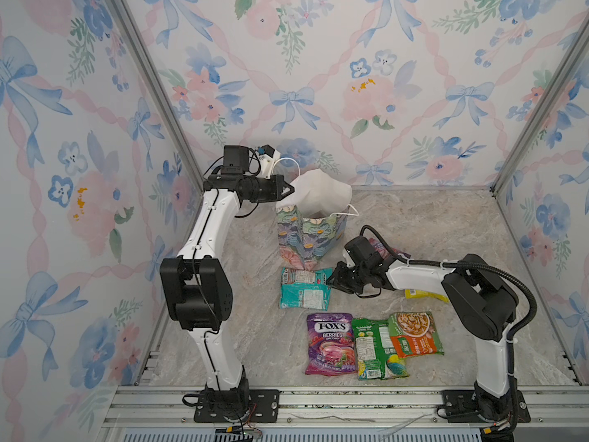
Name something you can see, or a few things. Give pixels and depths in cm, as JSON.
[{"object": "aluminium rail frame", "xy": [309, 419], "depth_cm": 74.1}]
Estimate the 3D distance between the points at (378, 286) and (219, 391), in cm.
40.9
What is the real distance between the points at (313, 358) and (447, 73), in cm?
90.6
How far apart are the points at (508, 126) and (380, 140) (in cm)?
43.6
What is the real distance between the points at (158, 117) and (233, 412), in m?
0.87
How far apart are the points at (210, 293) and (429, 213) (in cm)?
87.8
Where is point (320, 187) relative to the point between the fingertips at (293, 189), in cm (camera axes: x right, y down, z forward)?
7.7, -0.8, 3.2
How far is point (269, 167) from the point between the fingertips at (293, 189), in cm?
10.9
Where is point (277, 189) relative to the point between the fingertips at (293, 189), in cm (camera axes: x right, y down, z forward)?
-2.5, 1.2, -10.8
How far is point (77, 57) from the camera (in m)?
0.65
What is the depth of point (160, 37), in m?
0.84
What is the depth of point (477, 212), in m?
1.16
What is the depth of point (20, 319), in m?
0.53
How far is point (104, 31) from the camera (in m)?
0.74
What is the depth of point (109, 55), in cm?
75.6
